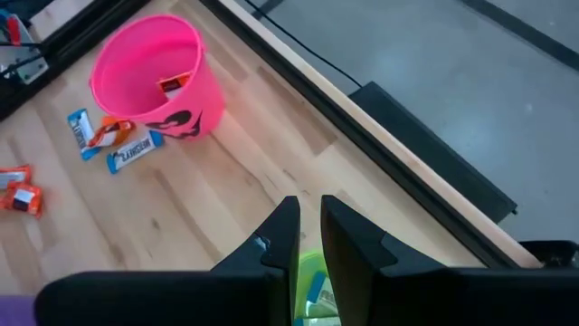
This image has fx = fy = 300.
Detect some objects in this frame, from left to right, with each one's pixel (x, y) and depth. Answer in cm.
orange candy bar: [19, 196], 44.5 cm
blue white candy bar: [83, 131], 47.7 cm
orange candy bar: [113, 131], 44.4 cm
pink bucket: [125, 76], 40.2 cm
blue white candy bar: [133, 150], 44.2 cm
orange candy bar: [170, 87], 44.2 cm
green bucket: [311, 263], 35.0 cm

